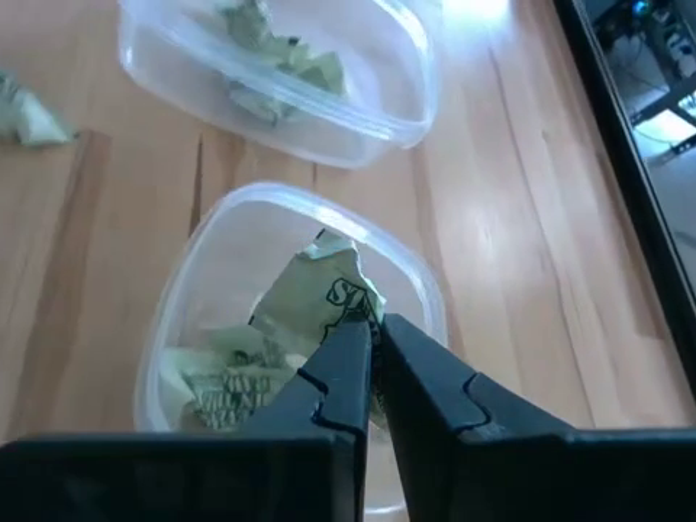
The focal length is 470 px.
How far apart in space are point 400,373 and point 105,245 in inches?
4.83

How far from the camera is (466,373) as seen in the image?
7.7 centimetres

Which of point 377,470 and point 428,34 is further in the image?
point 428,34

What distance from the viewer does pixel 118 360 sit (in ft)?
0.49

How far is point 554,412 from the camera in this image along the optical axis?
25.3 centimetres

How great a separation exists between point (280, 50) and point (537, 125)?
243 mm

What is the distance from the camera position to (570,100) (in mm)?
431

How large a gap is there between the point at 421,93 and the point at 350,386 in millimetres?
193

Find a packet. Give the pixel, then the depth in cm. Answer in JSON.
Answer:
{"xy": [331, 296], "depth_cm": 11.3}

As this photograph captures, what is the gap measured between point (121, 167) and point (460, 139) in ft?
0.69

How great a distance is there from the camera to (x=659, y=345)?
34.0 cm

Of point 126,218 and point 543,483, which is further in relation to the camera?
point 126,218

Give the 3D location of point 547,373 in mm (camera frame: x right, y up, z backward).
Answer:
(110, -62, -262)

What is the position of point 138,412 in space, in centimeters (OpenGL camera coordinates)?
(-6.6, -4.8, -14.7)

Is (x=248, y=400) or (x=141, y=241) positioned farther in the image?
(x=141, y=241)

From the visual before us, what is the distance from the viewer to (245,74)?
170 mm

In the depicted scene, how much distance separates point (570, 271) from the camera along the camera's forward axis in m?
0.32

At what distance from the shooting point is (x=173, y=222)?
17.9 cm
